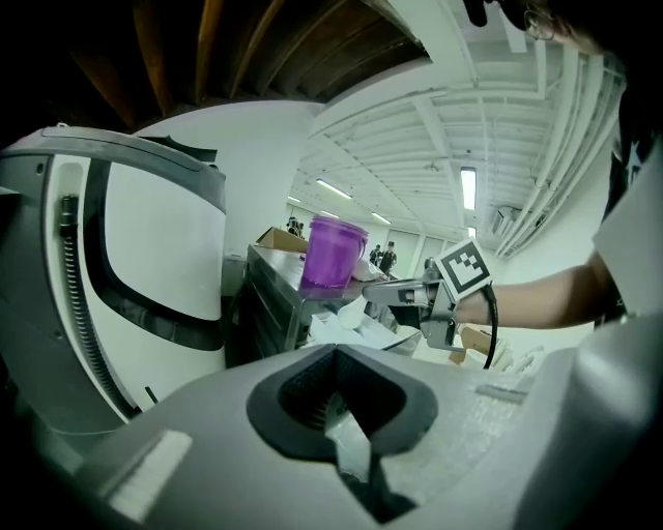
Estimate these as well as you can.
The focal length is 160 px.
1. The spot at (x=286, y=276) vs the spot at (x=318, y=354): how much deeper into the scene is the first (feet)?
0.9 ft behind.
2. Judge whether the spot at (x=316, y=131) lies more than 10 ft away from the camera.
No
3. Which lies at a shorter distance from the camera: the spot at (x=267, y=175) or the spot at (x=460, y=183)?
I'd say the spot at (x=267, y=175).
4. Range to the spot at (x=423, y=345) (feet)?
It's 7.8 ft away.
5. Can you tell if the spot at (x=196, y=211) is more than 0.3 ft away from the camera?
Yes
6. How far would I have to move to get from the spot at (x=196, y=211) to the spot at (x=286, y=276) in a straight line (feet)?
My estimate is 0.8 ft.
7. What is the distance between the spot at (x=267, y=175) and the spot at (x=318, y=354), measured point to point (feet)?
Around 5.7 ft.
